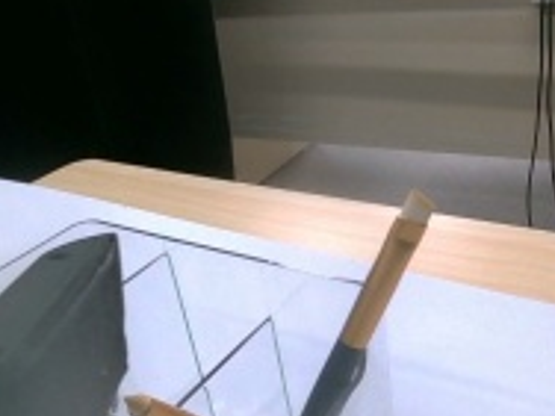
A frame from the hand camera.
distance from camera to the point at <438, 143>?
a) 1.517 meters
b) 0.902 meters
a
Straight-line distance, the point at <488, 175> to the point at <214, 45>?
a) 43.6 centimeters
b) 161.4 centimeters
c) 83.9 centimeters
c
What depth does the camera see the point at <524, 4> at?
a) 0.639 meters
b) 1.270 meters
b
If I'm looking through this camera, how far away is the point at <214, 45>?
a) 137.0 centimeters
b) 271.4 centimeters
a
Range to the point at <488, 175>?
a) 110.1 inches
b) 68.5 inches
b
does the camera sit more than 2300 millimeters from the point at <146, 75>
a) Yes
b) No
b
